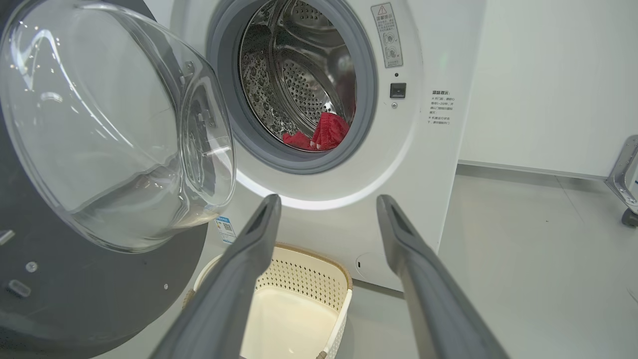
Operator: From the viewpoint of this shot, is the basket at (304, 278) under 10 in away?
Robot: no
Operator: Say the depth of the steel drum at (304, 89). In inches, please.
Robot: ~30 in
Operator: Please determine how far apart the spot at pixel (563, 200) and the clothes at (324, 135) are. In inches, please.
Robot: ~35 in
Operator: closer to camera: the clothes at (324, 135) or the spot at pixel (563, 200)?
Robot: the clothes at (324, 135)
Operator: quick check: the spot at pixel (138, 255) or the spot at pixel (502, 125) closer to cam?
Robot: the spot at pixel (138, 255)
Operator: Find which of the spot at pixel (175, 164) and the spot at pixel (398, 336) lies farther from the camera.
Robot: the spot at pixel (398, 336)
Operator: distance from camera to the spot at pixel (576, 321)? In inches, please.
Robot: ~19 in
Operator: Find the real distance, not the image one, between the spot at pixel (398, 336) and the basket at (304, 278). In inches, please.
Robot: ~9 in
